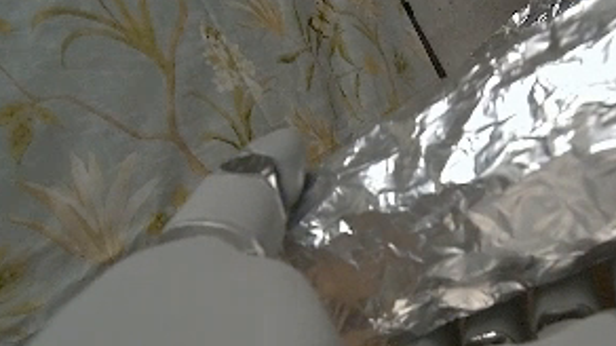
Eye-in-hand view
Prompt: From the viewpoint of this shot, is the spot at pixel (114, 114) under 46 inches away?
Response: yep

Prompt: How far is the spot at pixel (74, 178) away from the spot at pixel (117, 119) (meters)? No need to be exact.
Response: Roughly 0.07 meters.

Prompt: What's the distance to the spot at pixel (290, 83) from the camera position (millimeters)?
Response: I'd estimate 726 millimeters.

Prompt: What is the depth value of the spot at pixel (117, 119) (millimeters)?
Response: Approximately 553 millimeters.

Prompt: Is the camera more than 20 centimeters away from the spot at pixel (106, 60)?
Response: yep

